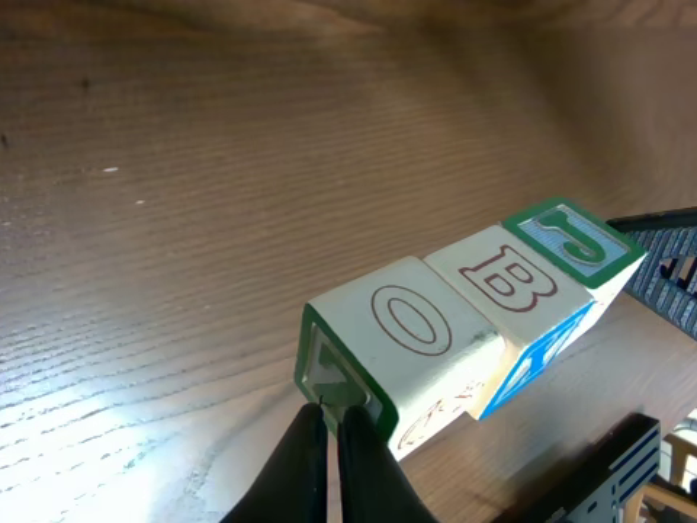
What is the depth value of the surface at (x=369, y=270) in centimeters?
28.4 cm
What is the depth value of the surface at (x=477, y=183) in centimeters?
32.9 cm
What is the depth value of the surface at (x=400, y=175) in centimeters?
28.9 cm
What is the depth value of the surface at (x=490, y=362) in centimeters?
9.6 cm
What is the depth value of the surface at (x=79, y=458) in centimeters?
20.4 cm
What is the depth value of the surface at (x=607, y=237) in centimeters?
12.3 cm
From the camera, how far is the surface at (x=289, y=23) in centimeters?
23.7 cm
